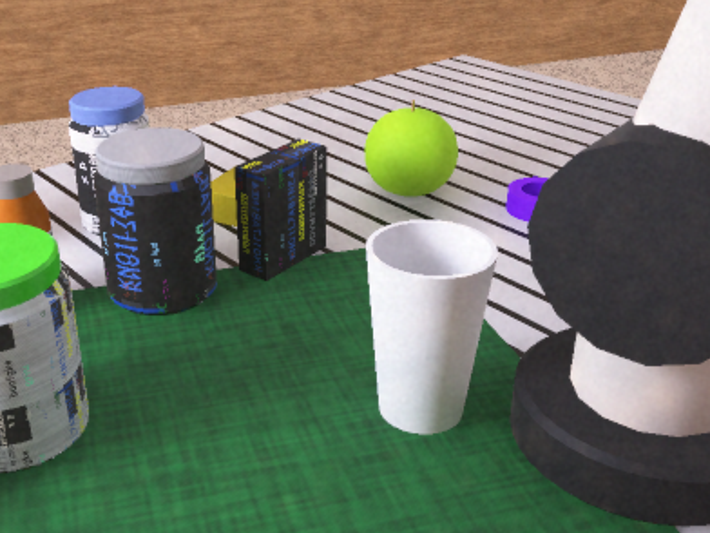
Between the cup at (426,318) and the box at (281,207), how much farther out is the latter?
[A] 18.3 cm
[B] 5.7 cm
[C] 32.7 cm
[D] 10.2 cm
A
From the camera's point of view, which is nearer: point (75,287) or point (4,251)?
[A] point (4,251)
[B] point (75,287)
A
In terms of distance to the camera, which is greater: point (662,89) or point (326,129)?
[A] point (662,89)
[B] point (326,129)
B
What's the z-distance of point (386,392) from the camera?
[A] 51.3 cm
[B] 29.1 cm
A
